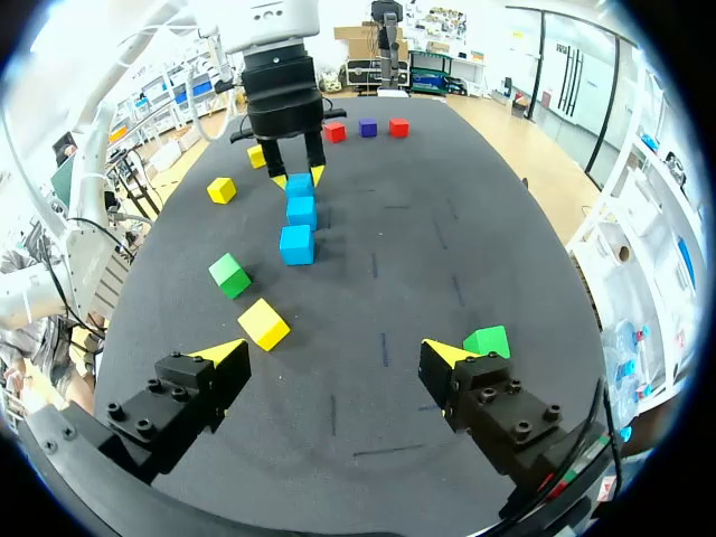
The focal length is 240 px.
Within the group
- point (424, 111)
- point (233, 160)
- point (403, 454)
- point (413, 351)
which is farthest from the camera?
point (424, 111)

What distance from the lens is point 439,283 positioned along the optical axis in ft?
0.743

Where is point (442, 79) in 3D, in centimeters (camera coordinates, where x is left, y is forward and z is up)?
(-165.7, 281.0, 299.3)

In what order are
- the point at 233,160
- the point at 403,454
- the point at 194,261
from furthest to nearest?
the point at 233,160, the point at 194,261, the point at 403,454

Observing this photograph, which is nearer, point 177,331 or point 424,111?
point 177,331

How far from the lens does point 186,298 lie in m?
0.236

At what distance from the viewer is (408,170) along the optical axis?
342 millimetres

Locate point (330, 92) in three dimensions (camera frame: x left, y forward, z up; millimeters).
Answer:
(188, 3052, 2654)

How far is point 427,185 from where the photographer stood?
1.044 ft

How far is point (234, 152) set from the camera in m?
0.439

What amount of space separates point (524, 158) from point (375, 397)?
8.911ft

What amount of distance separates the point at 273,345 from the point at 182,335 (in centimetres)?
11.5

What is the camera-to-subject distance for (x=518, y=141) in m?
1.983

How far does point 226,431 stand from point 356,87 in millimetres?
3879

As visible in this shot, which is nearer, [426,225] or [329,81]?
[426,225]

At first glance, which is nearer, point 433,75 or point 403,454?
point 403,454

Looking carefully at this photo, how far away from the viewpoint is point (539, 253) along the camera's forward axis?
9.22 inches

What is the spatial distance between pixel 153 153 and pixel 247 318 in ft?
13.171

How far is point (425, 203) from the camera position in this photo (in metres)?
0.296

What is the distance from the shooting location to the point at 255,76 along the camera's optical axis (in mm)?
145

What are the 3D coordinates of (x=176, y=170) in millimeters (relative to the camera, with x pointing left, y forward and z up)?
(1914, 2086, 1032)

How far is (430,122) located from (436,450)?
0.597m

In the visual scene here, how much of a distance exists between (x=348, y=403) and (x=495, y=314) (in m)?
0.164
